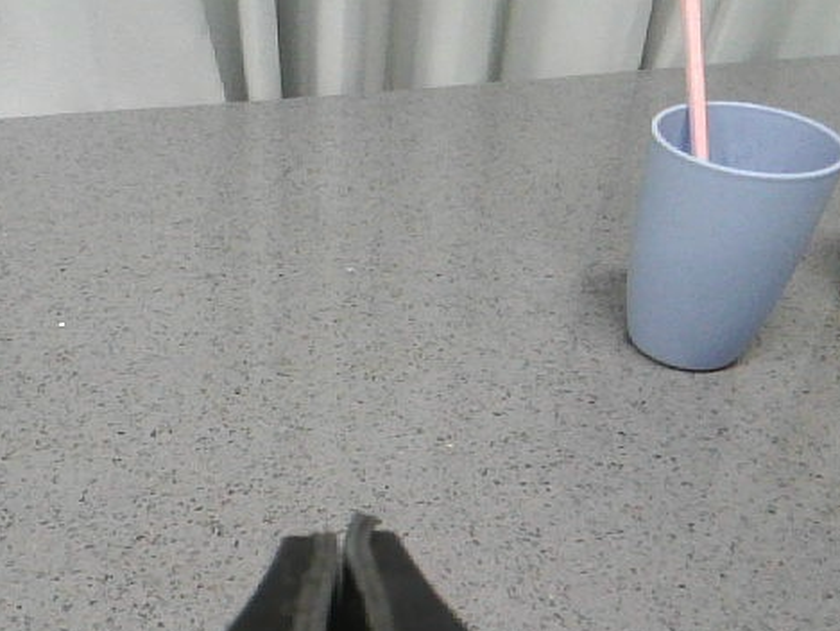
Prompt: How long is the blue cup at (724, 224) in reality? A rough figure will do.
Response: Maybe 12cm.

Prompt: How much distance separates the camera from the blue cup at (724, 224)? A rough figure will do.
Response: It's roughly 36cm from the lens.

